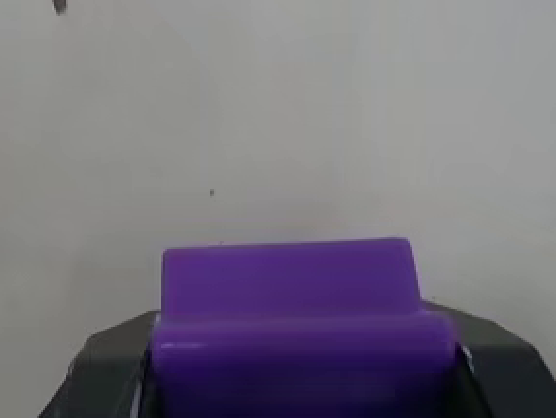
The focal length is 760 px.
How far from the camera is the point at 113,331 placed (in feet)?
0.274

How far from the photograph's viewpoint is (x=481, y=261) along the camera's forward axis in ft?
0.362

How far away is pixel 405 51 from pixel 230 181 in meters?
0.036

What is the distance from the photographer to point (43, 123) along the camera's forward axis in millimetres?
123

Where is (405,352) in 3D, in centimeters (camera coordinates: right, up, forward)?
(1.2, -1.4, 7.6)

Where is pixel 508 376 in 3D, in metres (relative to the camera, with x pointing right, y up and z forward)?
(0.021, -0.016, 0.073)

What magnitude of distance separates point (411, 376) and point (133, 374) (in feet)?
0.091

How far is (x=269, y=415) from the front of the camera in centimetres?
7.8

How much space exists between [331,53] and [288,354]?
0.066 meters

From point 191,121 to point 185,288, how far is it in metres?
0.045

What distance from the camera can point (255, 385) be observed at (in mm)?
76

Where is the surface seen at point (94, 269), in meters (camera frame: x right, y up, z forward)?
(-0.027, -0.009, 0.111)

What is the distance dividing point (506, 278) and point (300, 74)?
4.6 cm

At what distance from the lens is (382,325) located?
0.254ft

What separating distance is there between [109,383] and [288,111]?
6.4 centimetres

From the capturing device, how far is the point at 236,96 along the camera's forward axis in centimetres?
12.5

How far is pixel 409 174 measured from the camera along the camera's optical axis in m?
0.118

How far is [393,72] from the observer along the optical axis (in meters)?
0.126
